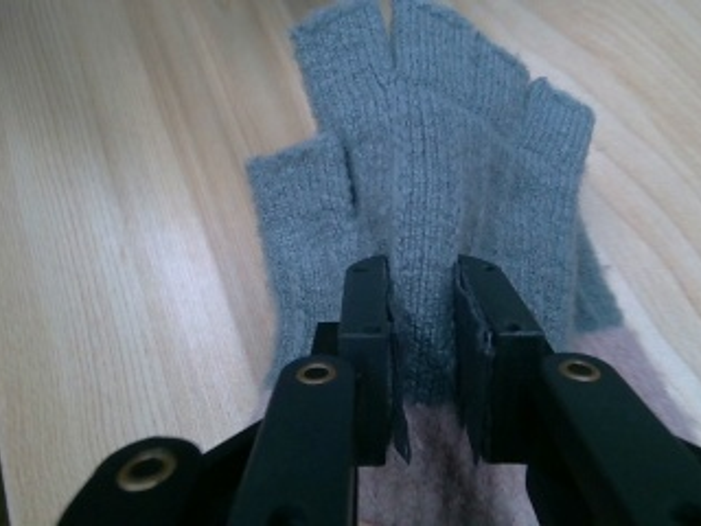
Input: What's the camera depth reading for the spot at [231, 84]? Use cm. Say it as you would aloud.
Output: Twenty centimetres
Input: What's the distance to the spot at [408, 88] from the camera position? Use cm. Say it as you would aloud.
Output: Eleven centimetres
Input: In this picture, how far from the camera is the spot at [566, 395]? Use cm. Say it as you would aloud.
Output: Six centimetres
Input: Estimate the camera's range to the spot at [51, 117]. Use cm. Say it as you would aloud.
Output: Twenty centimetres
